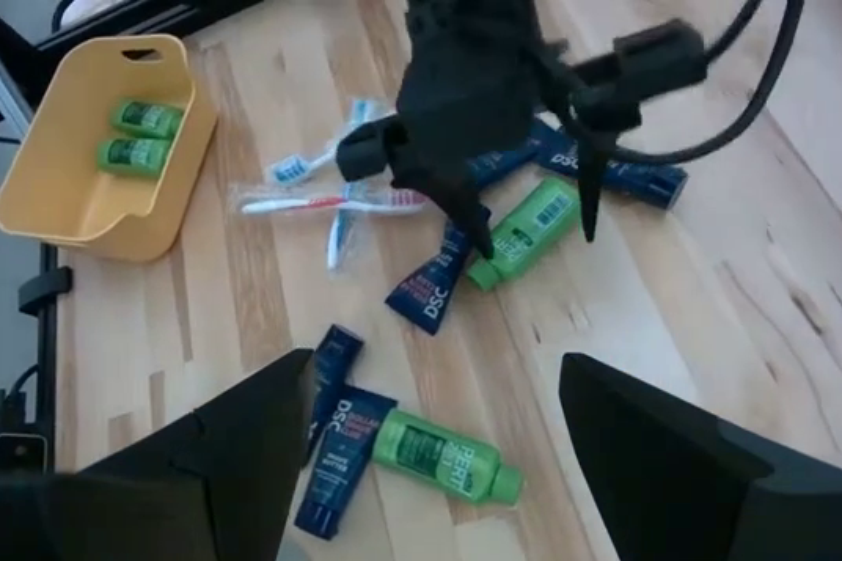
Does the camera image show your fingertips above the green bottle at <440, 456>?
Yes.
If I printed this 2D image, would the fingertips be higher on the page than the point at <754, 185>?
No.
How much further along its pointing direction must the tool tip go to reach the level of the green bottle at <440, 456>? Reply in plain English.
17.0 cm or so.
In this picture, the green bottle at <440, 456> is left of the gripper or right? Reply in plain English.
Pretty sure it's right.
